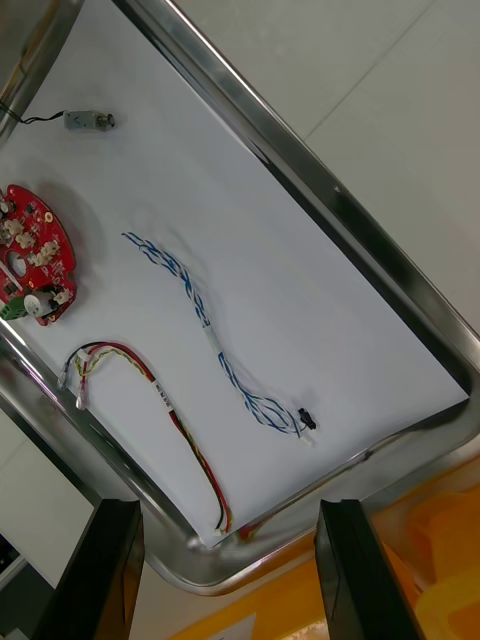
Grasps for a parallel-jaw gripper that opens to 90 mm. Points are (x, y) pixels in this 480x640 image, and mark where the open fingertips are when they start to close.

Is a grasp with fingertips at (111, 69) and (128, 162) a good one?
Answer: No

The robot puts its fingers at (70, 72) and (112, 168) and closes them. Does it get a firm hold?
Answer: Yes

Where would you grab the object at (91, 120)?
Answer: [[90, 93], [95, 151]]

